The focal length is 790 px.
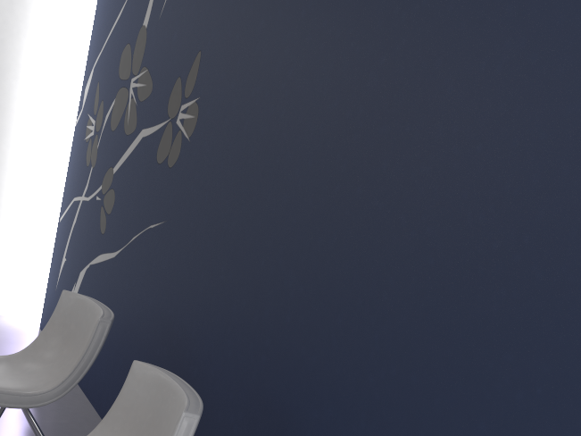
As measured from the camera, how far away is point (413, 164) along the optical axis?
2191mm

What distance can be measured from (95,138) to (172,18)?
1390 mm

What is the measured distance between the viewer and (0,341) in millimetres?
5448

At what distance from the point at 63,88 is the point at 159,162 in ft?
7.80

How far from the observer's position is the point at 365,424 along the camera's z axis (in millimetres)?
2225

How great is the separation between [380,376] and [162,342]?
1.73 metres

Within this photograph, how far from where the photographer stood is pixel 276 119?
298 cm

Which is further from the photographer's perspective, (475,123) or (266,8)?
(266,8)

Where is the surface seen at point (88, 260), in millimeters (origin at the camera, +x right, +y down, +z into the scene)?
(-1273, 267, 5034)

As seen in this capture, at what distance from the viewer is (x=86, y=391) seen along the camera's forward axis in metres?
4.68

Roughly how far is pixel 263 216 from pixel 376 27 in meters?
0.86

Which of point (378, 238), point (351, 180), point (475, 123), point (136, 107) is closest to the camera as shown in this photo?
point (475, 123)

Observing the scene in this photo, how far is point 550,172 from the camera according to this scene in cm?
175

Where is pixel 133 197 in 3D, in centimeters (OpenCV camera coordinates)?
(-87, -11, 440)

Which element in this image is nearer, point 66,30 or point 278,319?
point 278,319

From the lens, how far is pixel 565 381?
5.36 ft

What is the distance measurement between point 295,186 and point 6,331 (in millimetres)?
3704

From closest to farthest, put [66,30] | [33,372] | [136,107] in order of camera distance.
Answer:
[33,372] < [136,107] < [66,30]

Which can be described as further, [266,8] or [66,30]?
[66,30]

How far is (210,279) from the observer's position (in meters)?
3.32

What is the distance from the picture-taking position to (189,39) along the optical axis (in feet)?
13.0

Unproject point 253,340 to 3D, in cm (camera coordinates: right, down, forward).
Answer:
(-14, 45, 290)

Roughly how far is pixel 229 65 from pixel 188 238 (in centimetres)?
80
